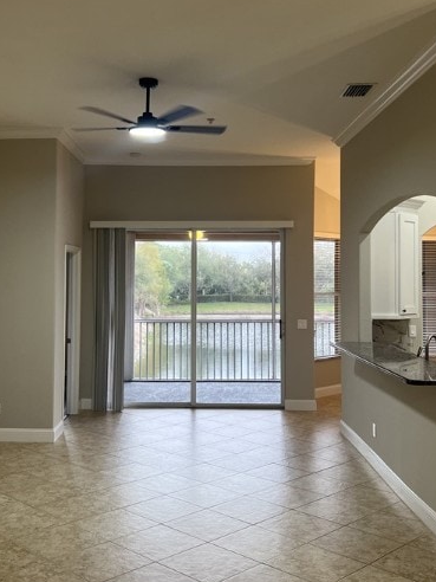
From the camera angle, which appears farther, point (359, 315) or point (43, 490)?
point (359, 315)

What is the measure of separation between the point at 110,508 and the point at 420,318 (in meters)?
3.87

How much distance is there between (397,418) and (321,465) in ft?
3.38

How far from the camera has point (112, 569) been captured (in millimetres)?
3510

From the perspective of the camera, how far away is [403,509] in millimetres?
4539

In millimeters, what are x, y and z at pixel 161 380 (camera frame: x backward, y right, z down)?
(-8407, -765, 1189)

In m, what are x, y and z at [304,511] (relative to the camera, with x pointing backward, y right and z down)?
(-4.46, 0.60, 1.53)

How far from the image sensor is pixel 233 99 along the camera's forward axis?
502 cm

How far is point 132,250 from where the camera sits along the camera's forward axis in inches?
314

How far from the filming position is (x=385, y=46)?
386 cm

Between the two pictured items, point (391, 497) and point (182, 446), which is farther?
point (182, 446)

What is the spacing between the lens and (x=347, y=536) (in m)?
4.05

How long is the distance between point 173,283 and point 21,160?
266cm

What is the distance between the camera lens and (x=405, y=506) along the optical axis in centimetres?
458

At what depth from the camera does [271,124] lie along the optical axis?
5.85 m

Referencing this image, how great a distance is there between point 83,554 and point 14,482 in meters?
1.52

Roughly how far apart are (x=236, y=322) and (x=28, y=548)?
474 cm

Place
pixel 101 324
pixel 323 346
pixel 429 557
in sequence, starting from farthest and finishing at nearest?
pixel 323 346
pixel 101 324
pixel 429 557

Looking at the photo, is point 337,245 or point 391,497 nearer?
point 391,497

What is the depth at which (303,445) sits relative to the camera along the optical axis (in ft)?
20.5

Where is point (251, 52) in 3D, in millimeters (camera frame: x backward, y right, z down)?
(-3964, 214, -1546)

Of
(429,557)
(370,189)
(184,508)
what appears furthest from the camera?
(370,189)

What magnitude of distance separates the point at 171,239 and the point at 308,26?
459 centimetres
